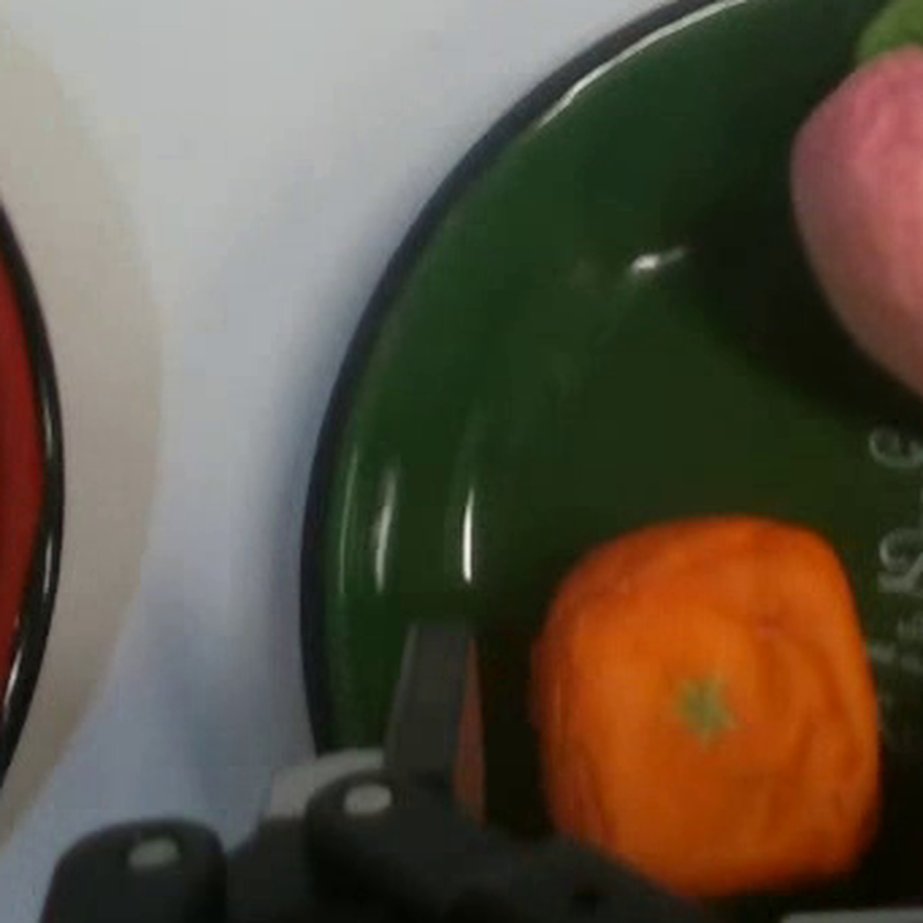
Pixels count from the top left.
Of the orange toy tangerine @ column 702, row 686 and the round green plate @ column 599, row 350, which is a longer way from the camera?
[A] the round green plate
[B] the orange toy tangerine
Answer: [A]
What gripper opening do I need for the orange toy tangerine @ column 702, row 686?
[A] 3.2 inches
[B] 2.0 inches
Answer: [B]
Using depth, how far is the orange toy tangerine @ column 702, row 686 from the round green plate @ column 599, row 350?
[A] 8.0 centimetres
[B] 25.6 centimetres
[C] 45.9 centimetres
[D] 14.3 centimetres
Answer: [A]
